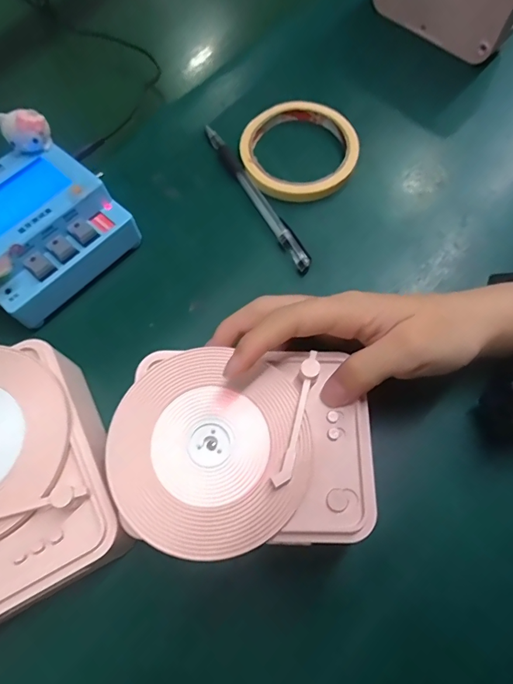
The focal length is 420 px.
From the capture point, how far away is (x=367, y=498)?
0.208 meters

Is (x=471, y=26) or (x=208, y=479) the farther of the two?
(x=471, y=26)

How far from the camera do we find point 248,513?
200 millimetres

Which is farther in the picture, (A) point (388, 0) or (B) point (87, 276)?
(A) point (388, 0)

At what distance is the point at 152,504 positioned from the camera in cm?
20.1

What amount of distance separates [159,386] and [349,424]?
10.1 cm

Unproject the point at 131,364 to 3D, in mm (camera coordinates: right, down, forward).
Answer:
(-88, 16, 296)

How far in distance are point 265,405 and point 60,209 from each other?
18.4cm

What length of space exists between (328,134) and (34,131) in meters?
0.226

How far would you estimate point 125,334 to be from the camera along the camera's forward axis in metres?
0.302

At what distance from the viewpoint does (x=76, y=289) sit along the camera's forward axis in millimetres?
292

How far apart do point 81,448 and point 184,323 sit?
0.380 ft

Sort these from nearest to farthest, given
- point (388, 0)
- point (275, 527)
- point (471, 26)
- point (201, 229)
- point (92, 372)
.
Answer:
point (275, 527) → point (92, 372) → point (201, 229) → point (471, 26) → point (388, 0)

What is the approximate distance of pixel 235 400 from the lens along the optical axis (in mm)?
220

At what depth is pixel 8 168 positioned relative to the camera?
29.3cm

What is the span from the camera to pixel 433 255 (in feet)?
1.002

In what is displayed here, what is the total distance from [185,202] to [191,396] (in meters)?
0.176

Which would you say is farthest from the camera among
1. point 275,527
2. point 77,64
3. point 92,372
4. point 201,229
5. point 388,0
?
point 77,64

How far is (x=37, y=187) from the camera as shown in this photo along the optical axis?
286mm

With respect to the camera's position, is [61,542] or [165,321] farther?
[165,321]

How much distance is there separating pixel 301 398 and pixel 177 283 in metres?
0.142

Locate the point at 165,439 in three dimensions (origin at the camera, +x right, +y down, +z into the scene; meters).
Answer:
(-0.046, 0.049, 0.212)

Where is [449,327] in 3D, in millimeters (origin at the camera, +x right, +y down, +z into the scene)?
(98, -8, 214)
